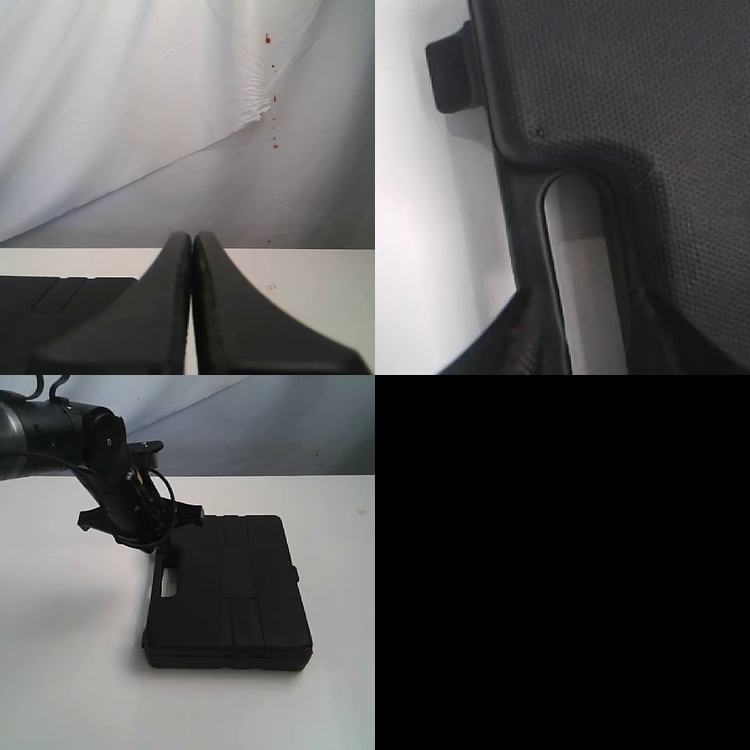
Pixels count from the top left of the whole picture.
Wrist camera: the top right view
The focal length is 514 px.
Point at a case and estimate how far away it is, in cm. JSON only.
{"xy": [701, 139], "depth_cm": 17.8}
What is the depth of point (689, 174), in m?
0.176
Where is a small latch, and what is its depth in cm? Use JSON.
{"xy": [450, 75], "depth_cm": 19.7}
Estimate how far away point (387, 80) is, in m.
0.223
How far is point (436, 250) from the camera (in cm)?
22.4
